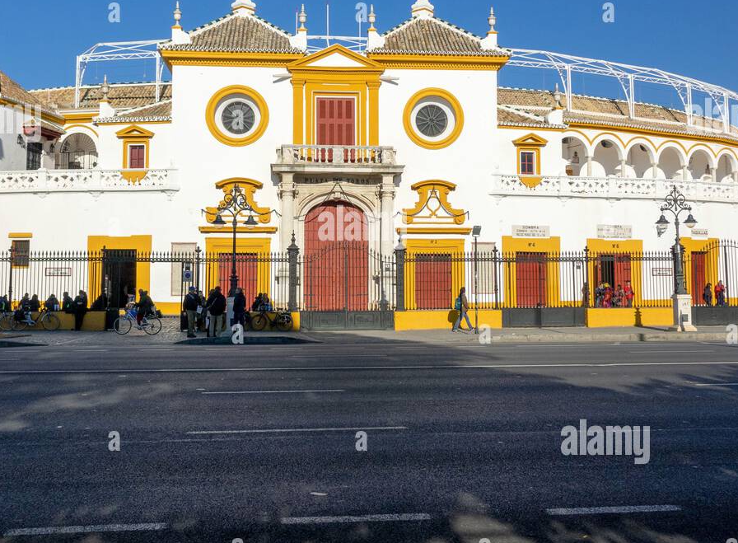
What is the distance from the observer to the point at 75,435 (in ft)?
23.2

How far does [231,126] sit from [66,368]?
19946 millimetres

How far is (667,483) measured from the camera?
5.44 meters

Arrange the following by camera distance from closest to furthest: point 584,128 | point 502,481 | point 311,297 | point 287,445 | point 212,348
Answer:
point 502,481, point 287,445, point 212,348, point 311,297, point 584,128

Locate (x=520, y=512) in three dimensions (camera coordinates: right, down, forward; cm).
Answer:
(107, 171, 469)

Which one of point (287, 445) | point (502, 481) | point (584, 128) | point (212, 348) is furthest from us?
point (584, 128)

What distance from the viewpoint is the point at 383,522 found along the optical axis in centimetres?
448

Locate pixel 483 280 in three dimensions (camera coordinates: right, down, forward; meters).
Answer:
(5.12, 0.40, 29.64)

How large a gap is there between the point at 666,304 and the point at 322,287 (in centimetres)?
1600

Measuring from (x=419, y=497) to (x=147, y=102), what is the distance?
42269 mm

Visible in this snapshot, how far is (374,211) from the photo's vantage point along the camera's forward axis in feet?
98.5

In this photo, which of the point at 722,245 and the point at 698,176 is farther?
the point at 698,176

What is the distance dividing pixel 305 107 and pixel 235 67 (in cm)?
380

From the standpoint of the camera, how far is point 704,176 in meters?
42.5

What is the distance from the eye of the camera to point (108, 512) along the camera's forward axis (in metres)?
4.67

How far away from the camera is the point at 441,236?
99.0 feet

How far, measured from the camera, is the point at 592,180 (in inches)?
1260

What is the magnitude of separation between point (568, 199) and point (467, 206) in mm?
5162

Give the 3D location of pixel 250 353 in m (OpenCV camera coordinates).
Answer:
(-2.96, 2.04, 16.47)

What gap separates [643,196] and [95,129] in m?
30.8

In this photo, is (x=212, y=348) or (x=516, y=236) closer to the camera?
(x=212, y=348)

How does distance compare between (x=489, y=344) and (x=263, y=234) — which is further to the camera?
(x=263, y=234)

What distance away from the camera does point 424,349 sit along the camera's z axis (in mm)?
17393
